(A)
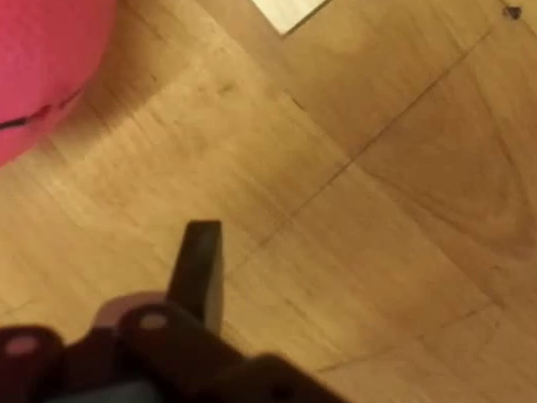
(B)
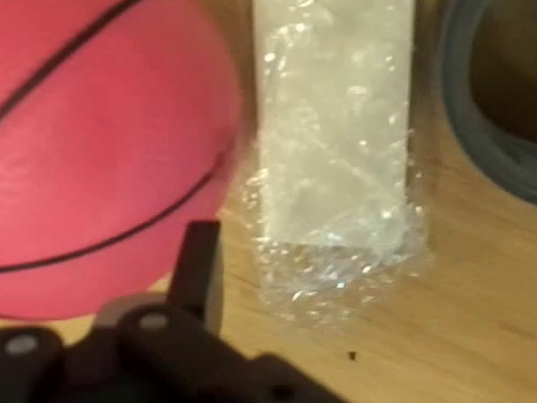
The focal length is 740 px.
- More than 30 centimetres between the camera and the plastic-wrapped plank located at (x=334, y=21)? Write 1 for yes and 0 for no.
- 0
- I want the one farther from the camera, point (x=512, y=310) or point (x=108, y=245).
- point (x=512, y=310)
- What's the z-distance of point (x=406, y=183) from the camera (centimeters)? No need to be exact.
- 28 centimetres
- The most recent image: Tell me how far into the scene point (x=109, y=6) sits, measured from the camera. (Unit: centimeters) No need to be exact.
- 18 centimetres
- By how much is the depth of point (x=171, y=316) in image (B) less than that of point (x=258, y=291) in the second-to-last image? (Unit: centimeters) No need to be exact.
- 16 centimetres
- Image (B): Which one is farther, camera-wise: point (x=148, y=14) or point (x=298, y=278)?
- point (x=298, y=278)
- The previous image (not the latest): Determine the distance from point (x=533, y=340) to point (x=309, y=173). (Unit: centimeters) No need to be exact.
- 11 centimetres
